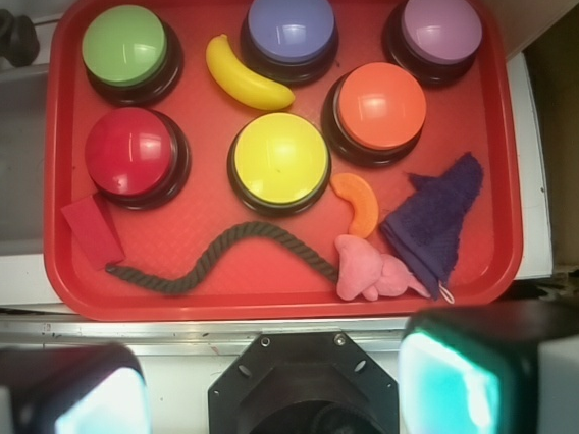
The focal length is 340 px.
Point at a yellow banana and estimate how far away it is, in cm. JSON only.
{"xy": [246, 75], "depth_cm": 27.9}
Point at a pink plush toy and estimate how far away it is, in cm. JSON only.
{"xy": [368, 272], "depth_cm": 25.9}
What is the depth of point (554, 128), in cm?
30.0
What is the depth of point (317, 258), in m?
0.288
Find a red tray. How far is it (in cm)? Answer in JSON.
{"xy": [272, 289], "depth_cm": 29.1}
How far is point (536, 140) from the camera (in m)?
0.307
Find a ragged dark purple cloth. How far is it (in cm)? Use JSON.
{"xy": [434, 223], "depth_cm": 27.3}
